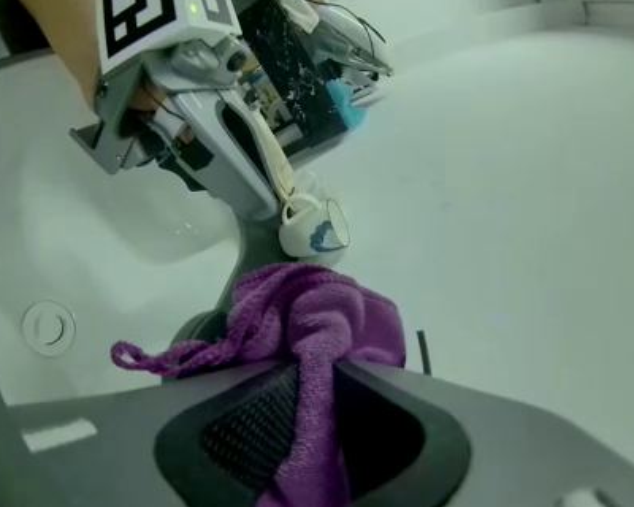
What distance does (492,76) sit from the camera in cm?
63.2

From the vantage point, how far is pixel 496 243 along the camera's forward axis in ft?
0.79

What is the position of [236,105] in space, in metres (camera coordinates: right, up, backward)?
(-0.067, 0.122, -0.173)

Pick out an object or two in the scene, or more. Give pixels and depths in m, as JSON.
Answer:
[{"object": "cloth", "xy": [306, 338], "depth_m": 0.104}]

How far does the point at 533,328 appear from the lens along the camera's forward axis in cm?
16.3

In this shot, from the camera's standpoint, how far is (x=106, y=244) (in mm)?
241

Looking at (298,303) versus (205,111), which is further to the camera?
(205,111)

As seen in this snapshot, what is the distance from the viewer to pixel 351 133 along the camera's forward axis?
2.693 feet

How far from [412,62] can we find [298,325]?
204.2 centimetres

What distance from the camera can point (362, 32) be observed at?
0.76 metres

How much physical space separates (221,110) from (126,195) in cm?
20.7

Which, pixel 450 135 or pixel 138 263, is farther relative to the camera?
pixel 450 135

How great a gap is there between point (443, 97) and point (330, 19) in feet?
1.86

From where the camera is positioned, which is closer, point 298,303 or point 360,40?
point 298,303

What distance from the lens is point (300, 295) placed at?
0.367 feet

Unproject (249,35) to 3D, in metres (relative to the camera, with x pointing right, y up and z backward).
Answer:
(-0.214, 0.674, -0.564)

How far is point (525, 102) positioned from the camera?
41.3 cm

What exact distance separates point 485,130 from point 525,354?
1.544 feet
